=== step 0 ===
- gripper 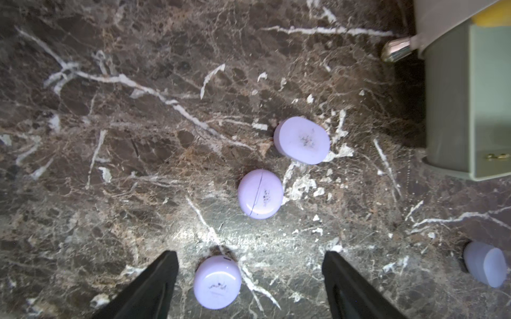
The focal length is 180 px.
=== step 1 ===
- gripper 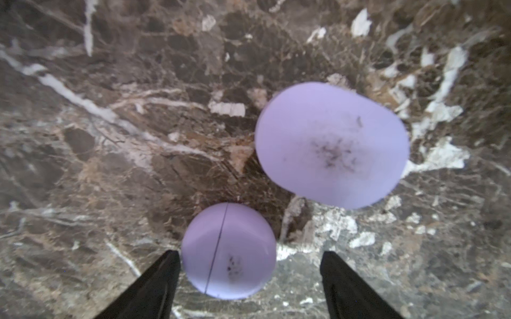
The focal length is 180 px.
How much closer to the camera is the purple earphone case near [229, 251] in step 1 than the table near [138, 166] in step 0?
93 millimeters
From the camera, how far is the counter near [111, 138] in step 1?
~93 millimeters
